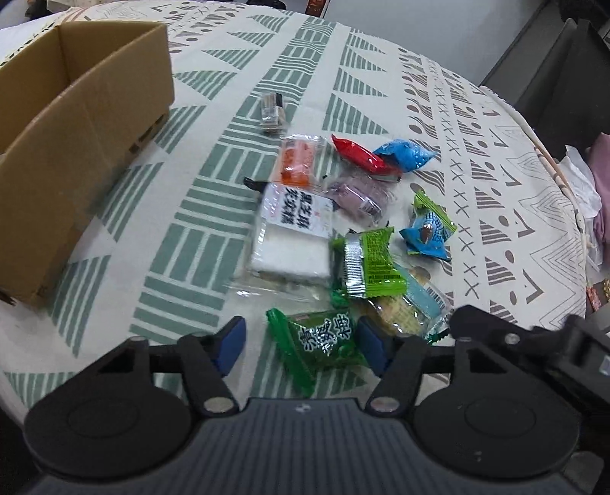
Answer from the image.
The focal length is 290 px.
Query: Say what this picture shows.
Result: It shows a black gripper at a cloth-covered table with colourful wrapped snacks and an open cardboard box.
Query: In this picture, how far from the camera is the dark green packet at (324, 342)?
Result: 14.7 centimetres.
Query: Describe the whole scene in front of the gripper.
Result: A table covered with a patterned white and green cloth holds a small pile of wrapped snacks and sweets in various colours. An open cardboard box stands on the left, and the black gripper reaches in from the bottom of the view with its fingers around a green packet.
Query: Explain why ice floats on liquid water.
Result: Ice floats because water expands as it freezes, making ice less dense than liquid water.
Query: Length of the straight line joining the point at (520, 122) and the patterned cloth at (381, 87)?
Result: 34.7 centimetres.
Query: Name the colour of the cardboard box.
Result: The cardboard box is brown.
